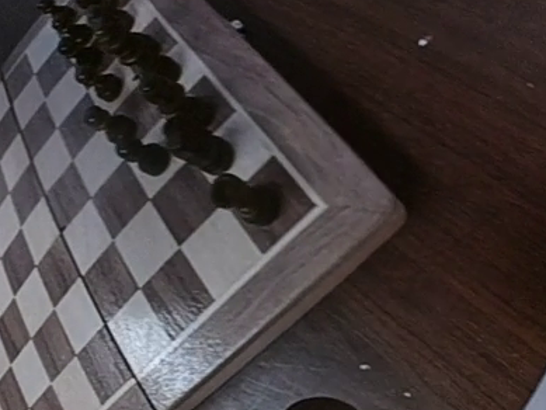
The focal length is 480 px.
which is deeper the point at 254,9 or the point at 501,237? The point at 254,9
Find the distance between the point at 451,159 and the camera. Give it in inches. Roughly 7.6 inches
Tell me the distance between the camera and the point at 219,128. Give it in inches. Roughly 8.6 inches
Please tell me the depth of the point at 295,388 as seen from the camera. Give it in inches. Roughly 8.0 inches
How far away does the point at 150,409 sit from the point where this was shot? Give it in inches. Roughly 8.0 inches
